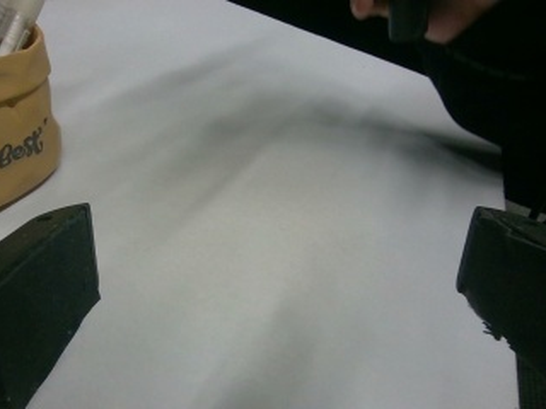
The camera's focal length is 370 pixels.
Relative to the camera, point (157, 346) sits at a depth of 153 millimeters.
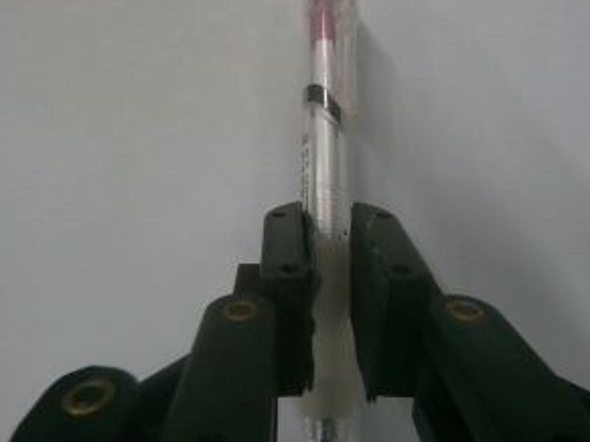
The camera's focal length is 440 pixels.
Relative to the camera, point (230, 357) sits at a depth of 60 millimeters.
